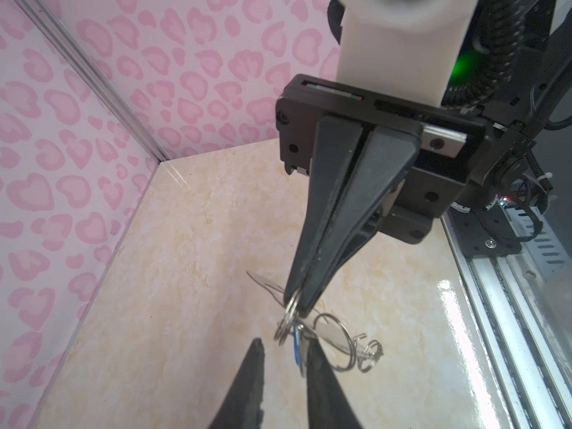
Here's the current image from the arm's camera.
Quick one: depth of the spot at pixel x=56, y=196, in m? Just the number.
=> 0.51
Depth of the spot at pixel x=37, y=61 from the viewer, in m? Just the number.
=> 0.49
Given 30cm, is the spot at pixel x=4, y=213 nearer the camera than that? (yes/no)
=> no
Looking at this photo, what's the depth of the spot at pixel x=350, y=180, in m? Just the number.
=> 0.10
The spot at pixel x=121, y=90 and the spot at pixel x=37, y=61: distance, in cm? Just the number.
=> 16
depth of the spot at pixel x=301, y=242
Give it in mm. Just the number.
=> 98
